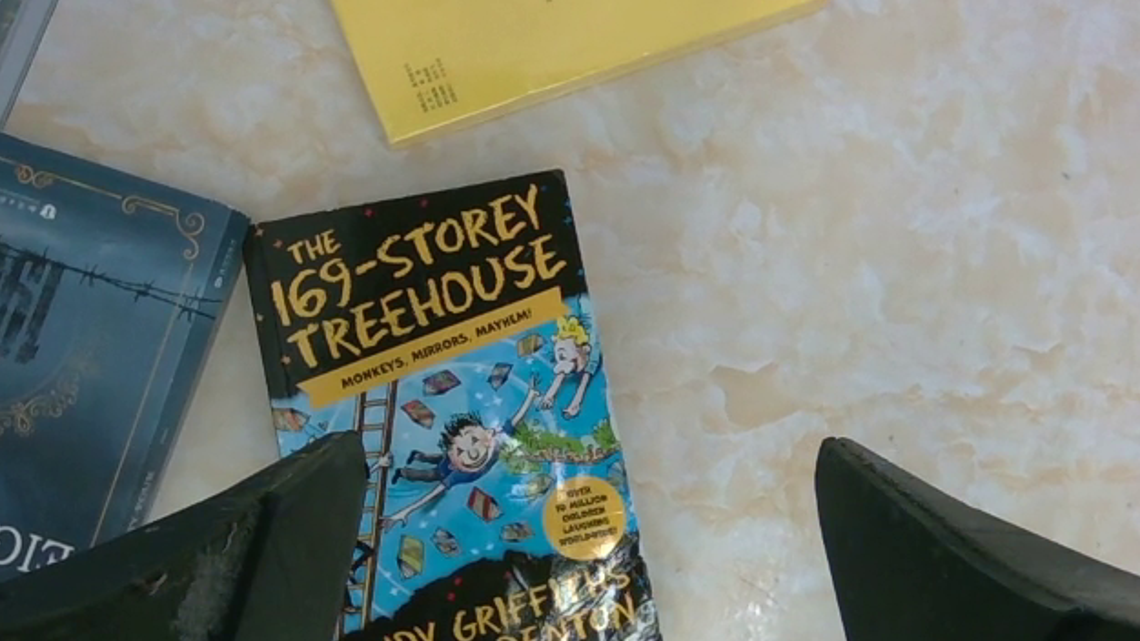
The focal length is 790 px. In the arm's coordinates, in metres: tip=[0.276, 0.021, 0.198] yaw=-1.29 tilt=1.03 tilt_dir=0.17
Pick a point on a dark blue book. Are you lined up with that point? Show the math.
Dark blue book: at (17, 274)
Where the gripper would land, going straight down: (511, 467)
Gap right in the image ≈ -0.180 m
Gap up in the image ≈ 0.068 m
Image right, in the arm's axes = (cos(yaw), sin(yaw)) = (cos(-1.29), sin(-1.29)) = (0.277, -0.961)
Image up, in the arm's axes = (-sin(yaw), cos(yaw)) = (0.961, 0.277)
Move = gap right × image right + gap up × image up = -0.180 × (0.277, -0.961) + 0.068 × (0.961, 0.277) = (0.015, 0.192) m
Target = tip + move = (0.276, 0.021) + (0.015, 0.192) = (0.291, 0.213) m
Distance to move = √(0.015² + 0.192²) = 0.193 m
Lined up (within 0.02 m)? 0.193 ≥ 0.02, so no
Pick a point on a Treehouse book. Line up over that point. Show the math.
Treehouse book: at (419, 292)
Where the gripper would land, going straight down: (511, 467)
Gap right in the image ≈ -0.037 m
Gap up in the image ≈ 0.068 m
Image right, in the arm's axes = (cos(yaw), sin(yaw)) = (cos(-1.29), sin(-1.29)) = (0.277, -0.961)
Image up, in the arm's axes = (-sin(yaw), cos(yaw)) = (0.961, 0.277)
Move = gap right × image right + gap up × image up = -0.037 × (0.277, -0.961) + 0.068 × (0.961, 0.277) = (0.055, 0.054) m
Target = tip + move = (0.276, 0.021) + (0.055, 0.054) = (0.331, 0.075) m
Distance to move = √(0.055² + 0.054²) = 0.077 m
Already lined up (within 0.02 m)? 0.077 ≥ 0.02, so no
